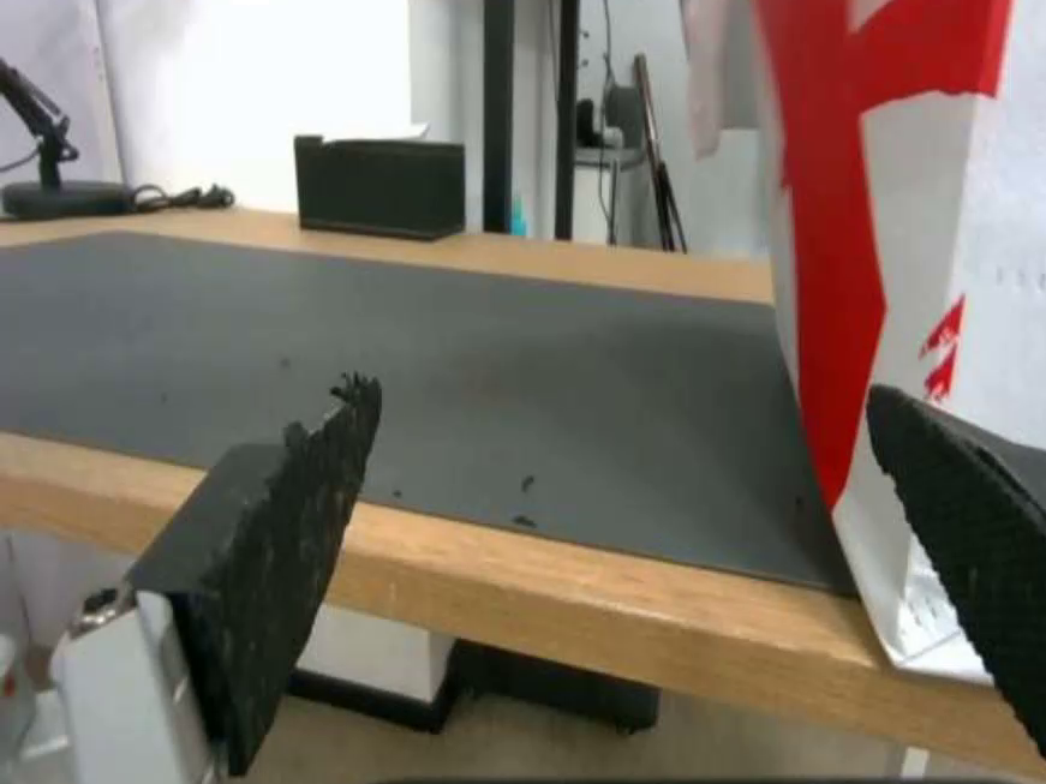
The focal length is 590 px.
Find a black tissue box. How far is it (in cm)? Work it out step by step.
Location: (362, 186)
Opposite edges: (297, 184), (464, 192)
Size in pixels = sqrt((464 - 297)**2 + (192 - 184)**2) = 167 px
Real size ~ 22.6 cm
Distance = focal length * real size / size in pixels = 590 * 22.6 / 167 = 79.8 cm
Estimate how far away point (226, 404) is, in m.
0.34
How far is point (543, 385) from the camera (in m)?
0.39
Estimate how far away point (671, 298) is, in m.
0.59
